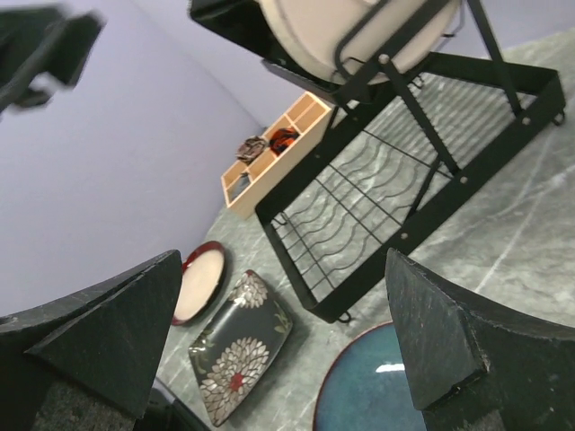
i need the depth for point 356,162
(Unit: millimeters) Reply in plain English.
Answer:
The camera is separated from point 356,162 by 654 millimeters.
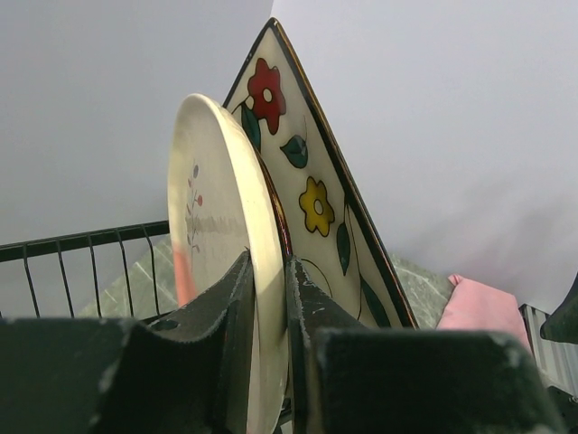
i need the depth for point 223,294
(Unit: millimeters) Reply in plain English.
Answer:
The camera is separated from point 223,294 by 97 millimeters.
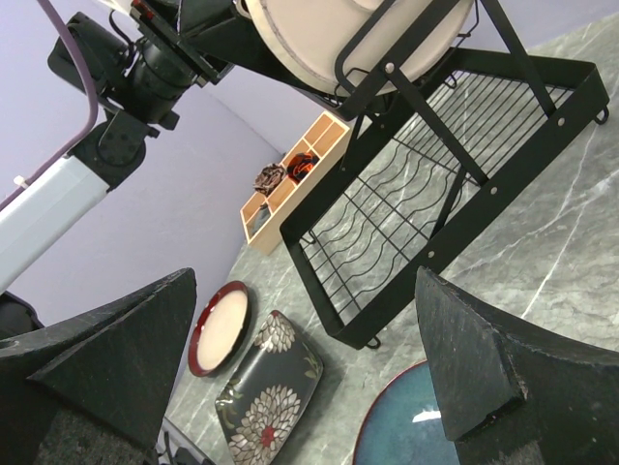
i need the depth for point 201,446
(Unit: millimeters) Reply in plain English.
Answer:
The camera is separated from point 201,446 by 640 millimeters.
